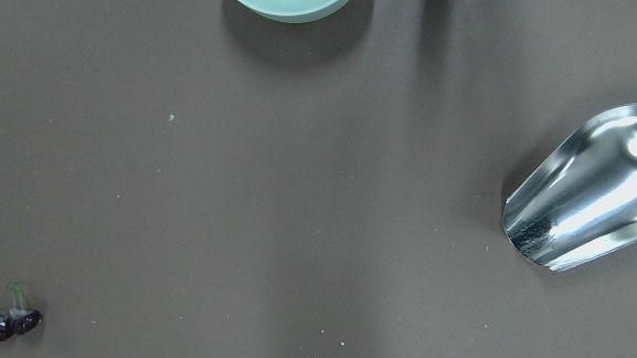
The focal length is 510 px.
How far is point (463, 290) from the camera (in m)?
0.420
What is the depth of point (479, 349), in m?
0.415
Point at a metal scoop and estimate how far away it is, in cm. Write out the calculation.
Position in the image: (626, 175)
Edge pixels: (586, 122), (636, 240)
Size in the image = √((636 − 586)² + (240 − 122)²) = 128 px
Real size ≈ 9.6 cm
Depth = focal length × real size ÷ size in the image = 510 × 9.6 ÷ 128 = 38.2 cm
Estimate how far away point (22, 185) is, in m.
0.465
